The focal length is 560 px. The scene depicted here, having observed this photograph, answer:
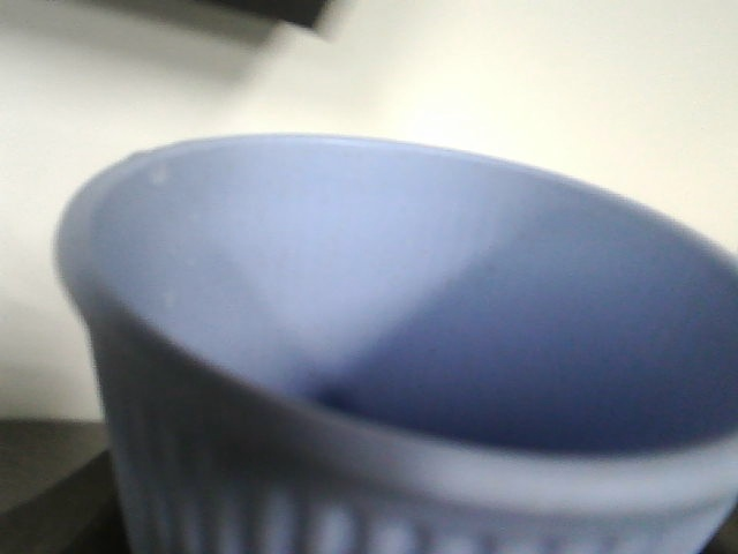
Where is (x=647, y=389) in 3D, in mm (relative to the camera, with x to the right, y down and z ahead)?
(43, 19, 89)

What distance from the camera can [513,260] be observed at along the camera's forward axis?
110 millimetres

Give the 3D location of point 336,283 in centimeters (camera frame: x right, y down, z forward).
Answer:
(-0.8, 0.4, 11.6)

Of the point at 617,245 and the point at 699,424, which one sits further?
the point at 617,245

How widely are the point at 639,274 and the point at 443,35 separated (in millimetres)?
231

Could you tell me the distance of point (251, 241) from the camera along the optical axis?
0.103m

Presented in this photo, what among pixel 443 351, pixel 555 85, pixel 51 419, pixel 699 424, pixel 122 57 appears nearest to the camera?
pixel 699 424

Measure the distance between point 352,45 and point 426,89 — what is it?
0.047 meters

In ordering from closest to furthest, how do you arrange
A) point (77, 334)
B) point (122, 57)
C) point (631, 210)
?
point (631, 210) → point (122, 57) → point (77, 334)

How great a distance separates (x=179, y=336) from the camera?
3.34 inches

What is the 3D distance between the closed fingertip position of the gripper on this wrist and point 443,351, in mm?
20

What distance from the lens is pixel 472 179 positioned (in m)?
0.112

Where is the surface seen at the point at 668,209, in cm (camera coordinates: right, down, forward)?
(20.3, -3.8, 39.3)

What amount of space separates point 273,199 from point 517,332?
53 mm

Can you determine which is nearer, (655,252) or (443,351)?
(655,252)

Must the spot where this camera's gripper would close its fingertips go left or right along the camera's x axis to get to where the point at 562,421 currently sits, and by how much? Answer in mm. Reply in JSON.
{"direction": "right", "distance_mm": 31}

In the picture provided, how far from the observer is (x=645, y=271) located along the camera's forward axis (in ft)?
0.313

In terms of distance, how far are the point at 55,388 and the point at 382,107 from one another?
279mm

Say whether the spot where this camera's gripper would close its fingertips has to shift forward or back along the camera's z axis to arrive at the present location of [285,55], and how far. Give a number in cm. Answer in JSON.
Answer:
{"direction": "forward", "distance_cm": 16.6}

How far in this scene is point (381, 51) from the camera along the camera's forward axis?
292mm

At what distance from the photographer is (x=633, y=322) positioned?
0.311 feet

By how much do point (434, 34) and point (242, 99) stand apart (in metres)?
0.104

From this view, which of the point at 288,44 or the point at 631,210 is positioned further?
the point at 288,44

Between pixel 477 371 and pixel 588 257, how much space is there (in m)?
0.031

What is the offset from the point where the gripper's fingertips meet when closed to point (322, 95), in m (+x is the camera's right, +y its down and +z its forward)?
(-0.028, -0.121, 0.181)

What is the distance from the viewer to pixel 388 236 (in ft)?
0.383

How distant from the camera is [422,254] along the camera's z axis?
11.8 cm
